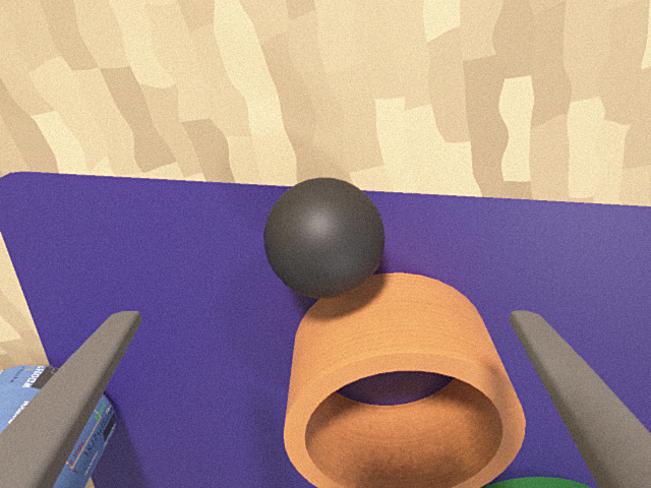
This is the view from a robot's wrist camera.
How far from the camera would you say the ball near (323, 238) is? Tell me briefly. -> It's roughly 13.2 centimetres from the lens.
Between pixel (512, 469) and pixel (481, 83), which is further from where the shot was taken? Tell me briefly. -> Probably pixel (512, 469).
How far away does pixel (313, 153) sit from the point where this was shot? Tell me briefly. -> That's 16.1 centimetres.
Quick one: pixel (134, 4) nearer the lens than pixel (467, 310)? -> yep
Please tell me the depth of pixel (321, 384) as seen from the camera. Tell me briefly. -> Roughly 15.3 centimetres from the viewpoint.
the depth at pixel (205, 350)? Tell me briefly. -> Around 21.1 centimetres.
